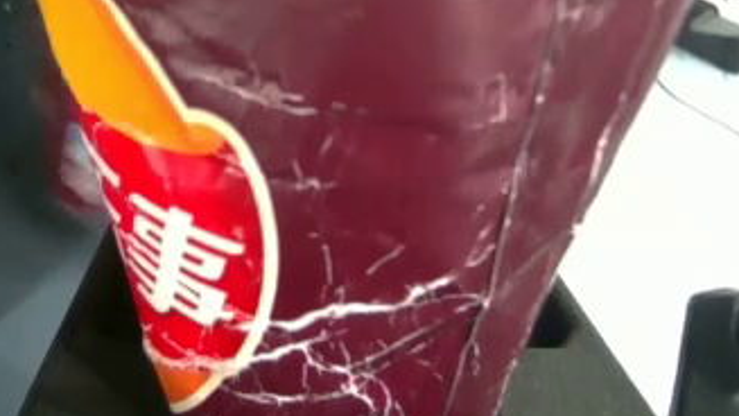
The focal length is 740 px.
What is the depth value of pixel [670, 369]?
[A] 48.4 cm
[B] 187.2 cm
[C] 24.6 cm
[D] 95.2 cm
[A] 48.4 cm
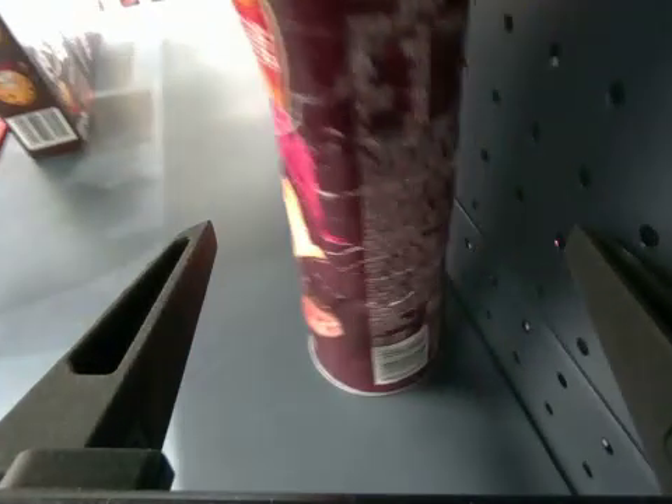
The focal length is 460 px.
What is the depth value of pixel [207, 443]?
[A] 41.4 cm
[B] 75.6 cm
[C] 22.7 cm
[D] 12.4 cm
[C] 22.7 cm
